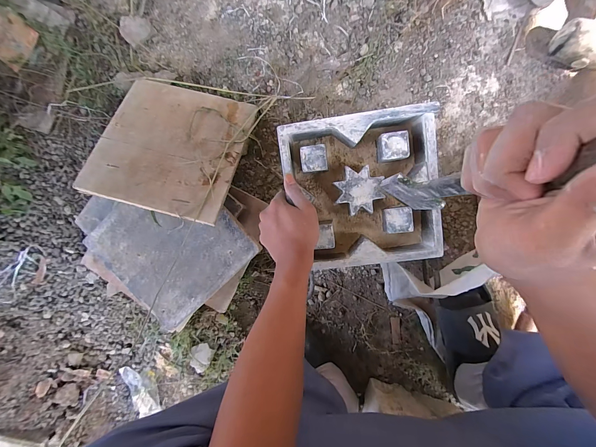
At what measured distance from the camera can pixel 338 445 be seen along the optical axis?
12.75 inches

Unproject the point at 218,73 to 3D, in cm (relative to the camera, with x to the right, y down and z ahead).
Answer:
(-16.0, -30.2, 53.0)

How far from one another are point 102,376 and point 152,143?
1.862 ft

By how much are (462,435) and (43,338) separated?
33.82 inches

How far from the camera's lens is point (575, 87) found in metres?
0.473

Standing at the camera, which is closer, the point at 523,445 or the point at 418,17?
the point at 523,445

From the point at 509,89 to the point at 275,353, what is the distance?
598 millimetres

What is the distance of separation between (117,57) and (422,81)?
0.597 m

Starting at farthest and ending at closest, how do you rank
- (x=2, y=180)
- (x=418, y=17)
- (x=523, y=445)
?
(x=2, y=180), (x=418, y=17), (x=523, y=445)

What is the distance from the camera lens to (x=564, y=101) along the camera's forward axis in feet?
1.583

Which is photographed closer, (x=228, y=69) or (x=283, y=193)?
(x=283, y=193)

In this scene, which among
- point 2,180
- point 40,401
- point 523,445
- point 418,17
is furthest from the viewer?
point 40,401

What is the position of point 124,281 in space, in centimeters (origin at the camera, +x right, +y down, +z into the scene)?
(-33.6, 11.3, 51.1)

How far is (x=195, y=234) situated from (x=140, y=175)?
136 millimetres

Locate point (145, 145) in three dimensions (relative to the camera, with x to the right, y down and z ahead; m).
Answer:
(-0.270, -0.138, 0.469)

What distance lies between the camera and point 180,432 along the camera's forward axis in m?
0.252

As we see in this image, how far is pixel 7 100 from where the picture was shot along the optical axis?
1.700 ft

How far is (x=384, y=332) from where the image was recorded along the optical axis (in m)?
0.559

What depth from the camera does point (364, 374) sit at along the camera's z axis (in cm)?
55.6

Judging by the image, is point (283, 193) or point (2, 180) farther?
point (2, 180)

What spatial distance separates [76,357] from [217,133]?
611 mm

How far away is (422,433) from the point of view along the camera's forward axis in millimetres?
377

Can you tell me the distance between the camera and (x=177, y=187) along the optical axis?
44.9cm
